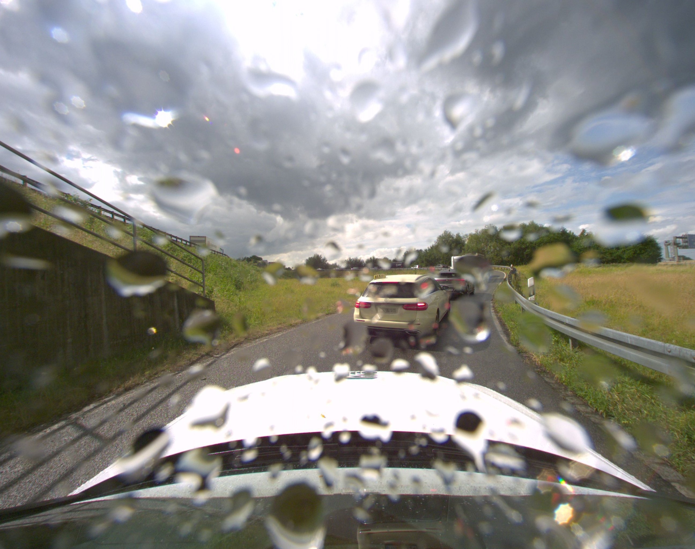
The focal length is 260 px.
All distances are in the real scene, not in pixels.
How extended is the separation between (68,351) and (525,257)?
2958 inches

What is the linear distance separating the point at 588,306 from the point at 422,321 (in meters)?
8.34

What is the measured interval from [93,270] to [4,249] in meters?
1.24

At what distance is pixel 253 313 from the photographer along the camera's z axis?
10.1 meters

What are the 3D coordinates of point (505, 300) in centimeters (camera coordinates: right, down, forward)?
(643, 116, 1093)

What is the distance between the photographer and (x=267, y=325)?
8.50m

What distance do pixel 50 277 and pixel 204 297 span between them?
3342 mm

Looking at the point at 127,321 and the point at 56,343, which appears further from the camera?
the point at 127,321

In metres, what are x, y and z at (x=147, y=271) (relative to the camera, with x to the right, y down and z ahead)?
(-4.98, -0.03, 6.32)

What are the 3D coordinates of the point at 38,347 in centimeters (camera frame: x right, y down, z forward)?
(-531, 125, 440)

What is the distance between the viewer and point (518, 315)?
7.74m

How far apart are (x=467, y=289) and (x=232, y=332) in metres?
10.4

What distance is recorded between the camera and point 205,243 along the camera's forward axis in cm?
4277

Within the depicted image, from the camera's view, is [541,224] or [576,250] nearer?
[576,250]

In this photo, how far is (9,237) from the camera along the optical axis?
419 cm

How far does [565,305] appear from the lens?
975 cm

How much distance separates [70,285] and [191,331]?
7.54ft

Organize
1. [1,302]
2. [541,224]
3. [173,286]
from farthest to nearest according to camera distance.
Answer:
[541,224] → [173,286] → [1,302]

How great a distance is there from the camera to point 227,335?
6932 mm

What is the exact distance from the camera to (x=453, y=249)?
253 feet

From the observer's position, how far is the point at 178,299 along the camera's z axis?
6964 mm

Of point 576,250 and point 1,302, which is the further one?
point 576,250

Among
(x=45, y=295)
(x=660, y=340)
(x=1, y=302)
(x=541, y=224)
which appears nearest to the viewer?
(x=1, y=302)
